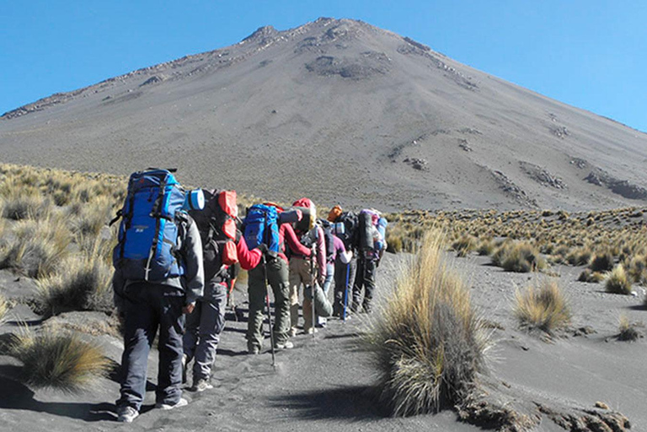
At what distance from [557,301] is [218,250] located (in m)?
5.46

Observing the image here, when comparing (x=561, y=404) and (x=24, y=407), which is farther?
(x=561, y=404)

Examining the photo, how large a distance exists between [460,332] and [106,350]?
3.36 meters

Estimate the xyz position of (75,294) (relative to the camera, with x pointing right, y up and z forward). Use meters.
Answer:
(-2.82, -0.90, 6.17)

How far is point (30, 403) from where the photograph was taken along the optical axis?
398 centimetres

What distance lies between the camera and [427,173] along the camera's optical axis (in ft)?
223

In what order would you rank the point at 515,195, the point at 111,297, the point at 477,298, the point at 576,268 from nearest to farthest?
the point at 111,297 < the point at 477,298 < the point at 576,268 < the point at 515,195

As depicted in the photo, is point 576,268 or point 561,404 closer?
point 561,404

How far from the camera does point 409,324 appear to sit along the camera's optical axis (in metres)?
4.50

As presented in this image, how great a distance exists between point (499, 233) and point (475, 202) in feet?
99.7

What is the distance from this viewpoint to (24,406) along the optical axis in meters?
3.92

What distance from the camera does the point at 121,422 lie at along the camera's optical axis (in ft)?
13.0

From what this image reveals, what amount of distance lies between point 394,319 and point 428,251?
2.28 feet

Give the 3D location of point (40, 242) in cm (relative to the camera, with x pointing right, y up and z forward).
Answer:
(-404, -38, 772)

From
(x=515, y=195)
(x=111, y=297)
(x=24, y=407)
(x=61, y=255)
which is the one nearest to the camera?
(x=24, y=407)

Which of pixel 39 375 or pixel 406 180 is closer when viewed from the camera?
pixel 39 375

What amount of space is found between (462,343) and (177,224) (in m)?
2.47

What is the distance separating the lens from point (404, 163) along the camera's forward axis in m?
70.8

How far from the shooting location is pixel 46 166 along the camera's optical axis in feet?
203

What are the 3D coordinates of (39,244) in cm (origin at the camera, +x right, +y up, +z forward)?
(-404, -40, 770)

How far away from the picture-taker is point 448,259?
539 centimetres

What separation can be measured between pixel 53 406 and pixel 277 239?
9.09 ft

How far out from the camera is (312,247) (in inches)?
275
